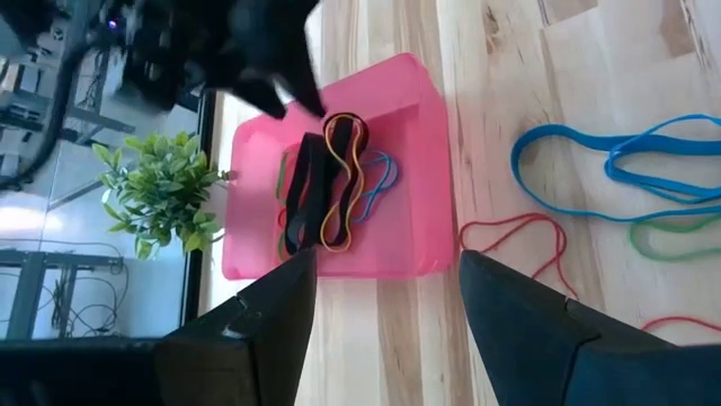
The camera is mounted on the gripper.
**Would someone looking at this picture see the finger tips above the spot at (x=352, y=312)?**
Yes.

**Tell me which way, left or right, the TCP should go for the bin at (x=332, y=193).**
Left.

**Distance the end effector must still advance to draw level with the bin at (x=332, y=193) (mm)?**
287 mm.

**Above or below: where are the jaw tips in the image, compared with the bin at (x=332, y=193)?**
Below.

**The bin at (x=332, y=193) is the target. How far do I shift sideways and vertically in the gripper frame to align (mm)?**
45 mm left and 69 mm down.

